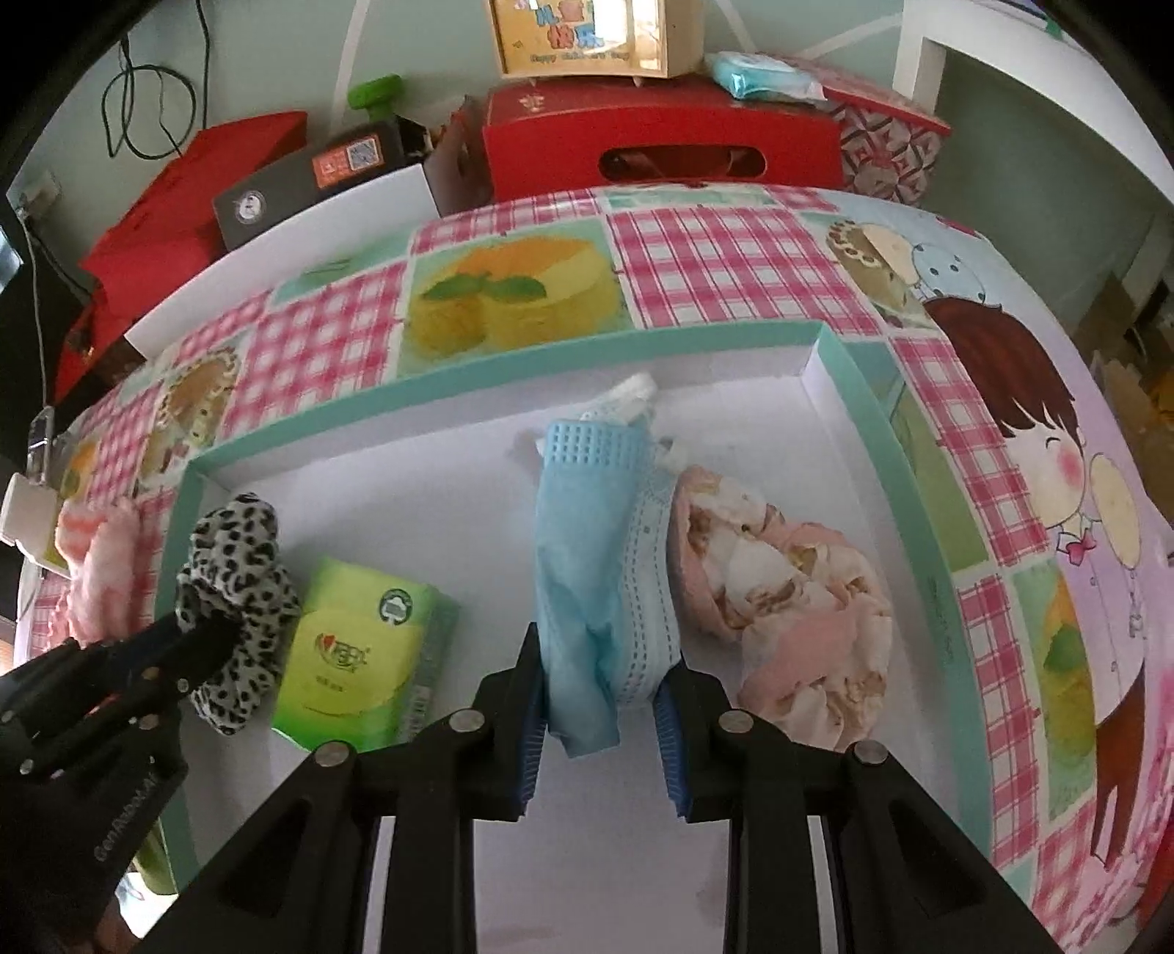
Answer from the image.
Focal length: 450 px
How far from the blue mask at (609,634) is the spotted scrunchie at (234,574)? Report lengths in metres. 0.120
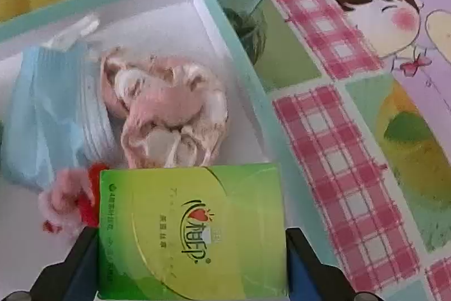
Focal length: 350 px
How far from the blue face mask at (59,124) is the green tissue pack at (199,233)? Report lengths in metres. 0.102
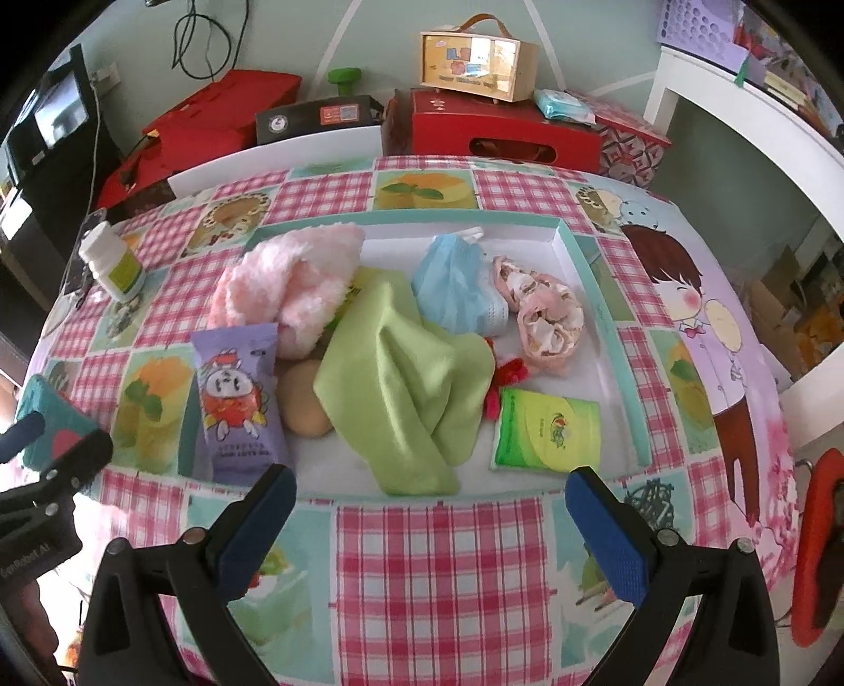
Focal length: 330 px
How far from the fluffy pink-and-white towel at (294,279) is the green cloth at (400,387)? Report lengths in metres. 0.087
